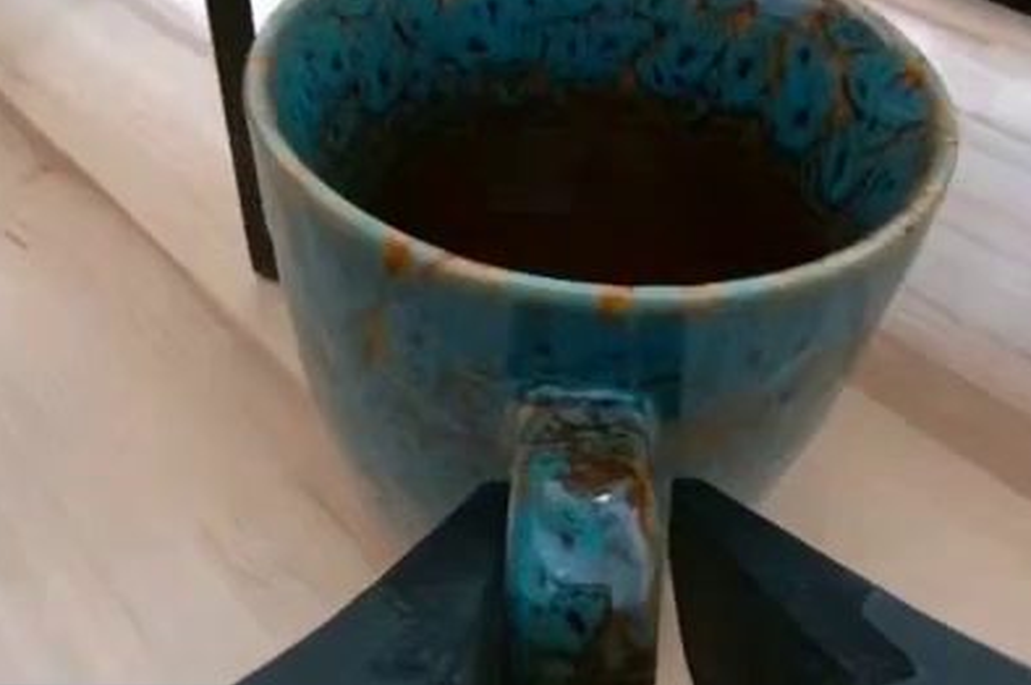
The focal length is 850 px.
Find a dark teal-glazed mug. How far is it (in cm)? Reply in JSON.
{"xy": [576, 388], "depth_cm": 10.2}
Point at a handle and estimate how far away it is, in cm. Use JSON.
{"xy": [584, 529], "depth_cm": 8.2}
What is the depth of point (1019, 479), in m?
0.22
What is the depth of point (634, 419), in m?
0.10
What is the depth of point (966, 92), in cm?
35.2
